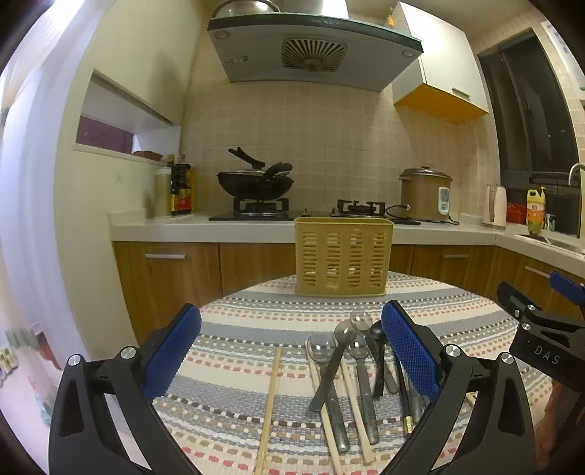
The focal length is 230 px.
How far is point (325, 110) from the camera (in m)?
1.093
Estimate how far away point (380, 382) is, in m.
0.201
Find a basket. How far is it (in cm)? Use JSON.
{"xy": [342, 254], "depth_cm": 40.4}
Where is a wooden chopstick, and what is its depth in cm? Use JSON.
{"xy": [267, 424], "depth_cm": 15.6}
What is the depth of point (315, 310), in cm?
38.0
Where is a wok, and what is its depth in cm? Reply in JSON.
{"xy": [256, 183], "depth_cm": 76.7}
